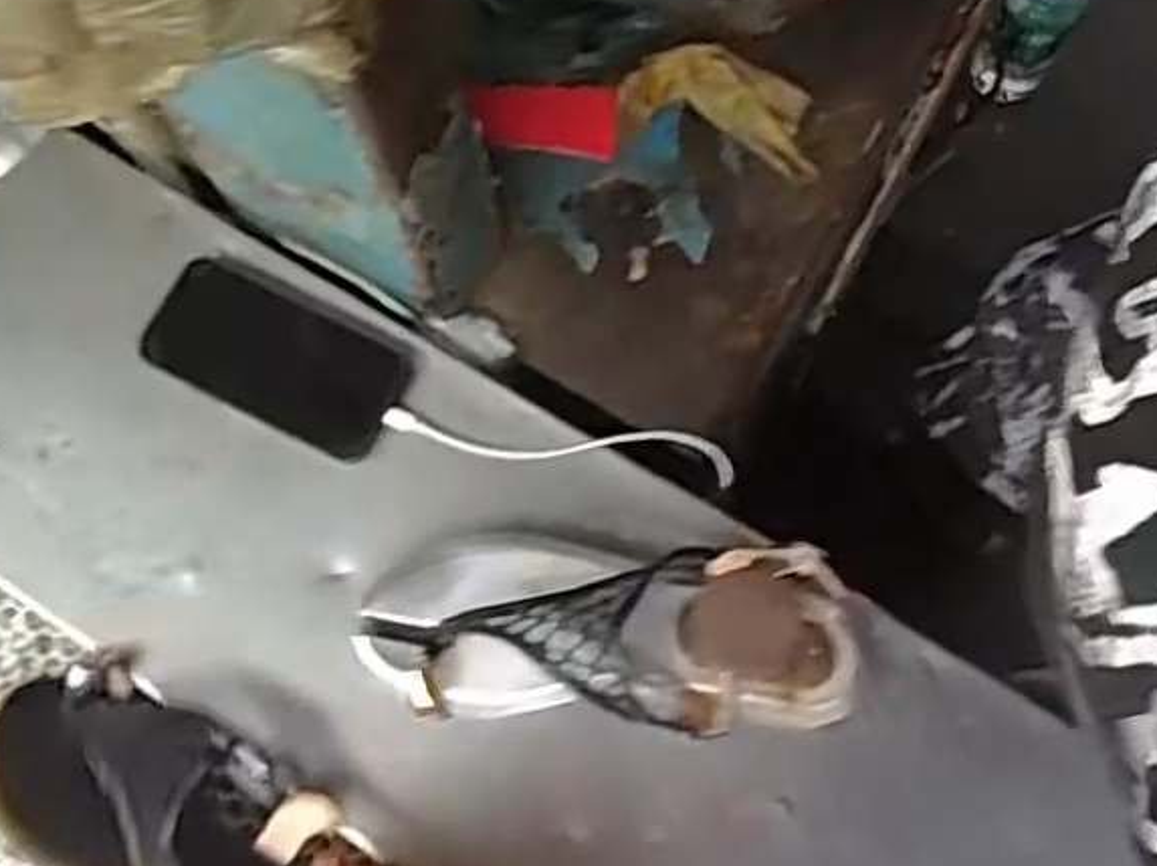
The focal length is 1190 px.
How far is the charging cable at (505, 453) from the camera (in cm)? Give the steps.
Endpoints: (382, 417), (733, 465)
True size ≈ 19.6 cm
Size in pixels = √((733 - 382)² + (465 - 417)²) = 354 px
Distance = focal length · true size / size in pixels = 1190 · 19.6 / 354 = 65.9 cm
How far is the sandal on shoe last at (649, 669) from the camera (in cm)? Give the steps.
Endpoints: (362, 651), (856, 635)
True size ≈ 24.6 cm
Size in pixels = √((856 - 362)² + (651 - 635)²) = 494 px
Distance = focal length · true size / size in pixels = 1190 · 24.6 / 494 = 59.3 cm
